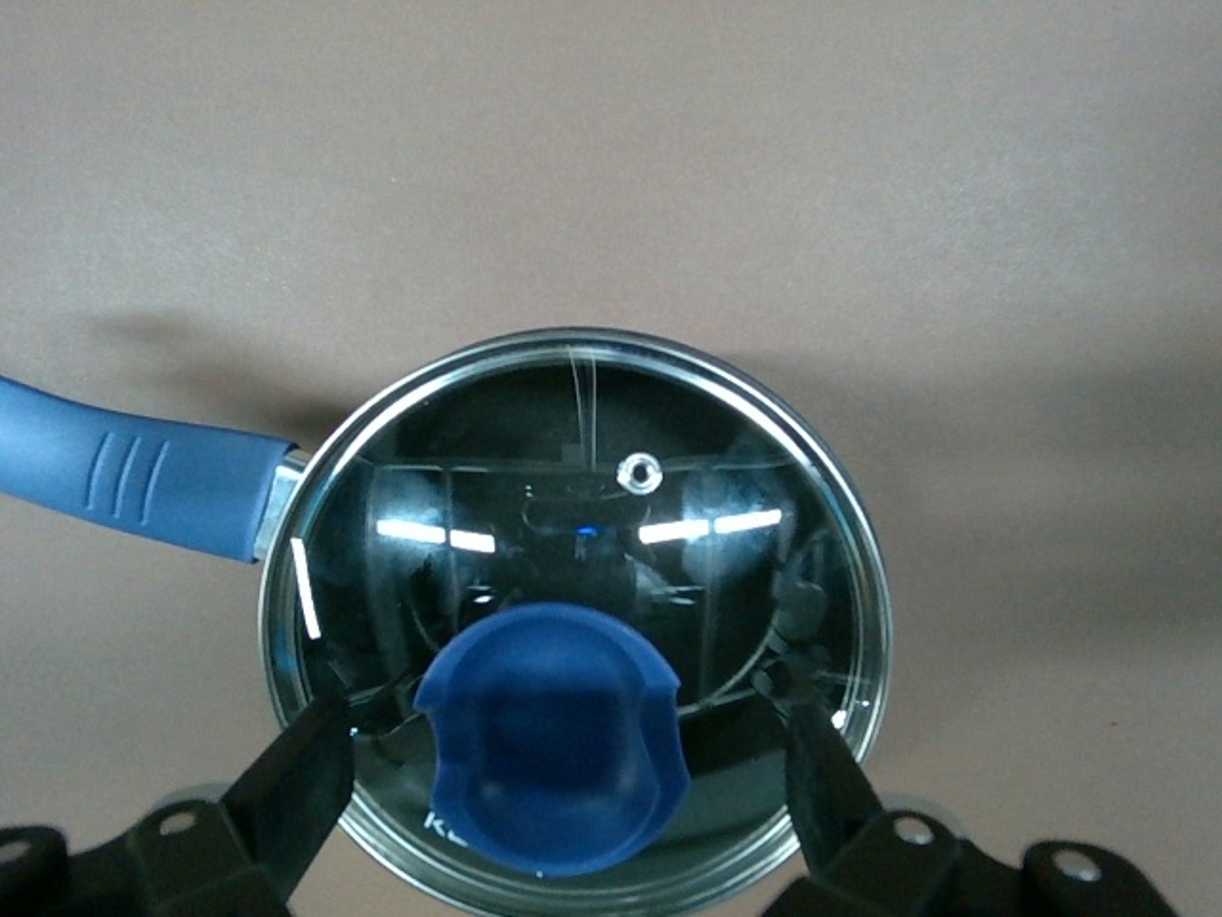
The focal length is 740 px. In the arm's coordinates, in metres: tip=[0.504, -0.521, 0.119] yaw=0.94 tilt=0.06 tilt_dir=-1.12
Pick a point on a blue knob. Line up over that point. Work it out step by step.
Blue knob: at (548, 698)
Where the gripper would land: (570, 746)
Error right in the image ≈ -0.004 m
Error up in the image ≈ 0.012 m
Image right, in the arm's axes = (cos(yaw), sin(yaw)) = (cos(0.94), sin(0.94)) = (0.590, 0.808)
Image up, in the arm's axes = (-sin(yaw), cos(yaw)) = (-0.808, 0.590)
Move = error right × image right + error up × image up = -0.004 × (0.590, 0.808) + 0.012 × (-0.808, 0.590) = (-0.012, 0.004) m
Target = tip + move = (0.504, -0.521) + (-0.012, 0.004) = (0.492, -0.517) m
Length of the move = √((-0.012)² + 0.004²) = 0.013 m
Lined up before the move (within 0.02 m)? 0.013 < 0.02, so yes
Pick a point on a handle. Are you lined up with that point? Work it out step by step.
Handle: at (188, 486)
Where the gripper would land: (570, 746)
Error right in the image ≈ -0.106 m
Error up in the image ≈ 0.054 m
Image right, in the arm's axes = (cos(yaw), sin(yaw)) = (cos(0.94), sin(0.94)) = (0.590, 0.808)
Image up, in the arm's axes = (-sin(yaw), cos(yaw)) = (-0.808, 0.590)
Move = error right × image right + error up × image up = -0.106 × (0.590, 0.808) + 0.054 × (-0.808, 0.590) = (-0.106, -0.054) m
Target = tip + move = (0.504, -0.521) + (-0.106, -0.054) = (0.398, -0.575) m
Length of the move = √((-0.106)² + (-0.054)²) = 0.119 m
Lined up (within 0.02 m)? 0.119 ≥ 0.02, so no
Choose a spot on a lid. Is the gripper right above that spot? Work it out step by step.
Lid: at (608, 472)
Where the gripper would land: (570, 746)
Error right in the image ≈ 0.008 m
Error up in the image ≈ 0.054 m
Image right, in the arm's axes = (cos(yaw), sin(yaw)) = (cos(0.94), sin(0.94)) = (0.590, 0.808)
Image up, in the arm's axes = (-sin(yaw), cos(yaw)) = (-0.808, 0.590)
Move = error right × image right + error up × image up = 0.008 × (0.590, 0.808) + 0.054 × (-0.808, 0.590) = (-0.039, 0.038) m
Target = tip + move = (0.504, -0.521) + (-0.039, 0.038) = (0.465, -0.483) m
Length of the move = √((-0.039)² + 0.038²) = 0.054 m
Lined up (within 0.02 m)? 0.054 ≥ 0.02, so no
